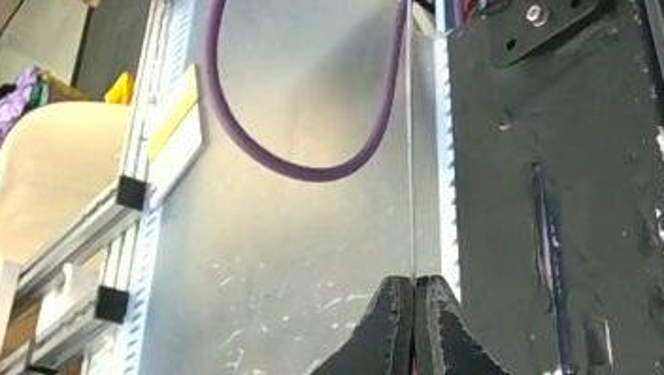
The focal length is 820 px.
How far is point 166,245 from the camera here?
683 millimetres

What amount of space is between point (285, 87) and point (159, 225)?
0.187 metres

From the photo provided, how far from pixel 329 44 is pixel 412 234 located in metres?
0.197

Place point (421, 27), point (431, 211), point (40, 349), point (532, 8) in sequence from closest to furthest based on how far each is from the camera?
1. point (532, 8)
2. point (431, 211)
3. point (421, 27)
4. point (40, 349)

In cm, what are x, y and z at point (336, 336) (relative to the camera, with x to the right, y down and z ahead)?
(0.4, 8.1, 44.5)

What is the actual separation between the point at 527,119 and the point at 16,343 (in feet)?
2.206

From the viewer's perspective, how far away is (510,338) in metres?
0.340

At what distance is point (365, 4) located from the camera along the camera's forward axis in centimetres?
54.7

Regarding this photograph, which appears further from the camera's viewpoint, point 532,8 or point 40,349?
point 40,349

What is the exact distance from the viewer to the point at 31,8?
541.8 centimetres

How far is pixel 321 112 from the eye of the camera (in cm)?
54.5

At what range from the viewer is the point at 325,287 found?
472mm

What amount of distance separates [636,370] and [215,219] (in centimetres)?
39.2

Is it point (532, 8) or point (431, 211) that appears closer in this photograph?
point (532, 8)

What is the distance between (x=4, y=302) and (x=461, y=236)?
0.653m

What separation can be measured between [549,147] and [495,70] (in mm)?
63

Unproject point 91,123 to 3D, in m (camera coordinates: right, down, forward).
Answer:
(-0.352, -0.095, 1.259)

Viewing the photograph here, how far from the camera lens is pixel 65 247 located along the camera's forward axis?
82.0 centimetres

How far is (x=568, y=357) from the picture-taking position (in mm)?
314

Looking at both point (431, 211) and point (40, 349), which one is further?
point (40, 349)

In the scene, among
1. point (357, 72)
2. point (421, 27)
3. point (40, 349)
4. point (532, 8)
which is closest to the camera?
point (532, 8)

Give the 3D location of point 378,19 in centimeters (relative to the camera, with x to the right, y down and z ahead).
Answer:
(3.1, -10.8, 52.7)

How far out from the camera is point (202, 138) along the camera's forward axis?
0.691 metres
